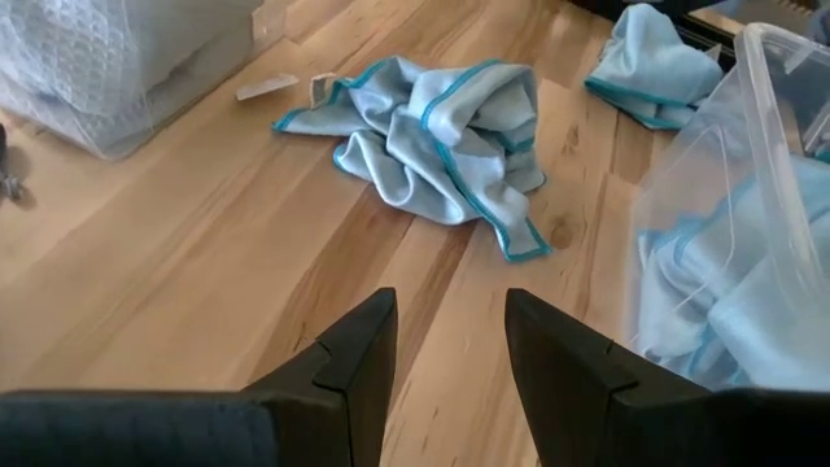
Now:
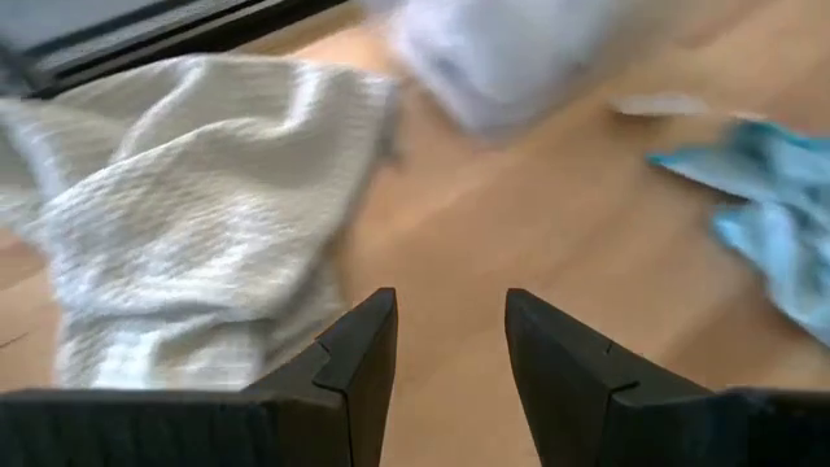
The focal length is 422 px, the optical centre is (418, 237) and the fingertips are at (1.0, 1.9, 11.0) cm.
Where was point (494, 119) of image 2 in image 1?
[116, 134]
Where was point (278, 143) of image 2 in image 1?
out of view
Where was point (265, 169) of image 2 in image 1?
out of view
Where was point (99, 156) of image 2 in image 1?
out of view
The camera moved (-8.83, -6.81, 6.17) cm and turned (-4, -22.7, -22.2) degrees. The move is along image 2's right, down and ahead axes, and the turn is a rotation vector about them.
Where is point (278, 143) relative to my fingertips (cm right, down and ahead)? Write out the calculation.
In image 1: out of view, so can't triangulate
Depth by eye ≈ 24.3 cm
Right of the camera = (x − centre x) × depth / focal length = (278 − 418) × 24.3 / 422 = -8.1 cm
Down from the camera = (y − centre y) × depth / focal length = (143 − 237) × 24.3 / 422 = -5.4 cm
Offset = (right, down, depth) − fingertips = (-8.1, -5.4, 24.3) − (1.0, 1.9, 11.0) = (-9.1, -7.3, 13.3) cm
If I closed now, would that point be between the fingertips? no
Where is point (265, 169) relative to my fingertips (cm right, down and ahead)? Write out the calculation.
In image 1: out of view, so can't triangulate
Depth by eye ≈ 24.3 cm
Right of the camera = (x − centre x) × depth / focal length = (265 − 418) × 24.3 / 422 = -8.8 cm
Down from the camera = (y − centre y) × depth / focal length = (169 − 237) × 24.3 / 422 = -3.9 cm
Offset = (right, down, depth) − fingertips = (-8.8, -3.9, 24.3) − (1.0, 1.9, 11.0) = (-9.8, -5.8, 13.3) cm
If I closed now, would that point be between the fingertips? no
